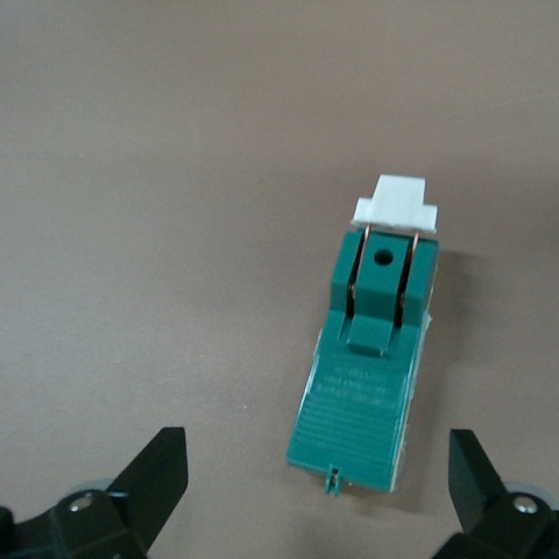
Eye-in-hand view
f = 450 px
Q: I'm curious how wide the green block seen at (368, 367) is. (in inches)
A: 1.8 in.
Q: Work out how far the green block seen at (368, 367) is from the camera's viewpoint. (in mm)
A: 194 mm.
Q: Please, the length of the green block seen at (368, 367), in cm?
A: 14.2 cm.
